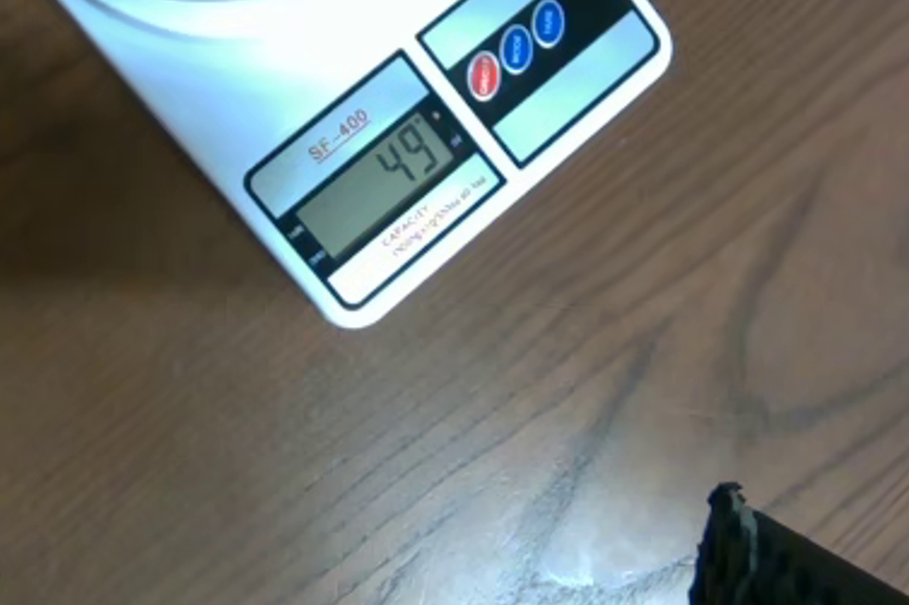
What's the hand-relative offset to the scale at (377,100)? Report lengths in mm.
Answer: 9 mm to the right, then 11 mm up, then 179 mm forward
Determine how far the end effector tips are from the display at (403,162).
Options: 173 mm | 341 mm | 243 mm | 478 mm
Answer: 173 mm
